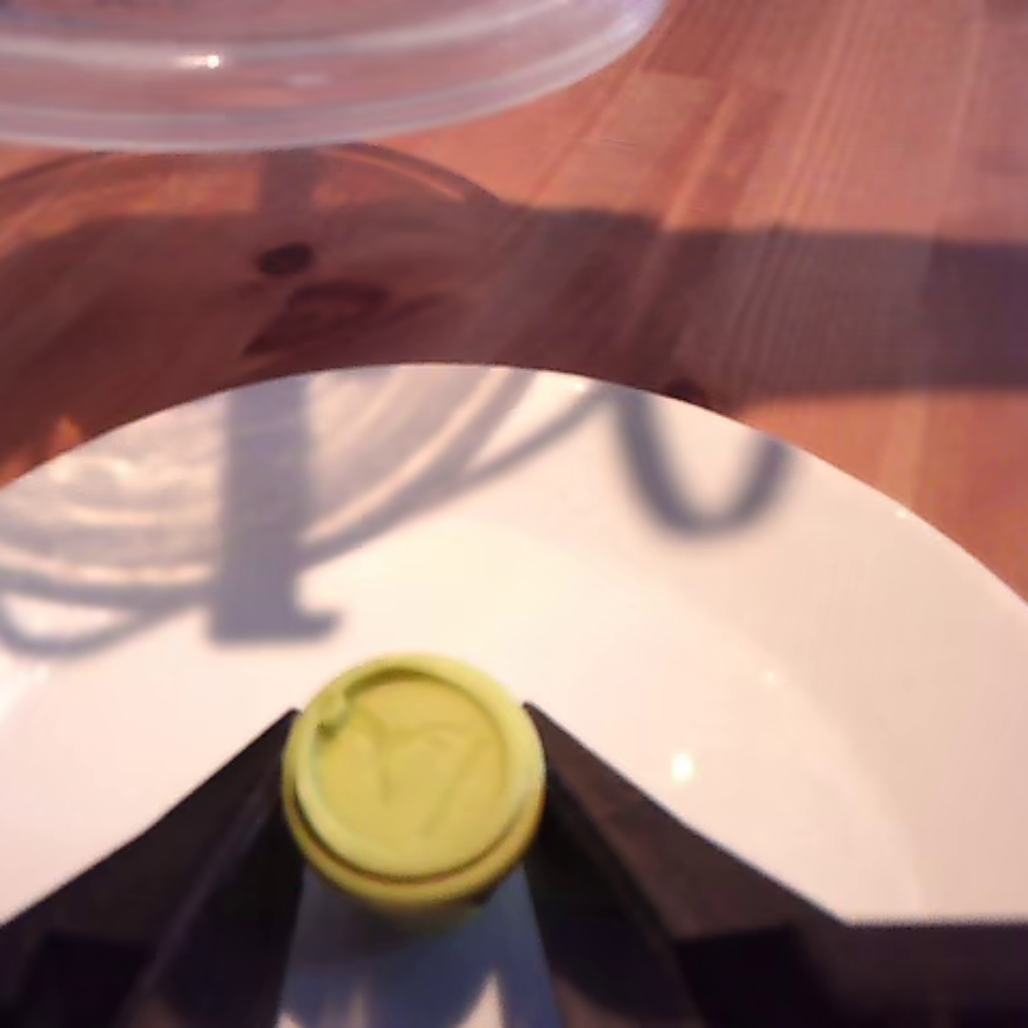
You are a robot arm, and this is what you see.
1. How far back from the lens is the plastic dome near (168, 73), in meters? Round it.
0.12 m.
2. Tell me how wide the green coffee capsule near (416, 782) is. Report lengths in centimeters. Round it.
3 cm.
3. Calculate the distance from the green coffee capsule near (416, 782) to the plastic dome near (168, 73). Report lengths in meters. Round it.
0.09 m.
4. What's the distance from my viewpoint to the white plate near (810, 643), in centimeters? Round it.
15 cm.
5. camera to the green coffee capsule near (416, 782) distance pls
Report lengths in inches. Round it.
4 in.
